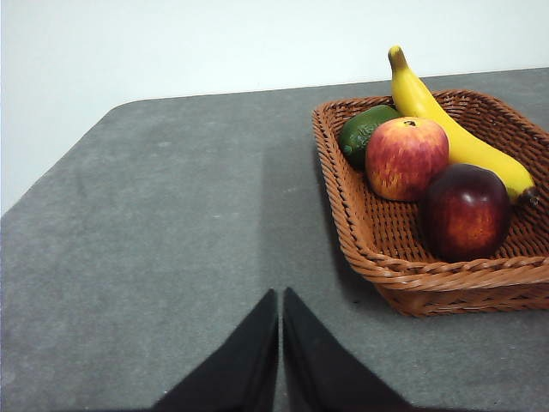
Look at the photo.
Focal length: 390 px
1. What's the z-distance of the surface at [438, 164] from the camera? Measure in cm. Reply in plain English.
Estimated at 32.1 centimetres.
2. the surface at [371, 241] further than 55 centimetres from cam
No
3. The surface at [216, 381] — depth? Measure in cm. Reply in plain English.
7.4 centimetres.
4. Say whether the surface at [176, 364] is located less than 30 centimetres from the camera that shot this.
Yes
5. Can you measure the surface at [408, 313] to the surface at [371, 241]? Measure in cm. Reply in plain English.
6.5 centimetres or so.
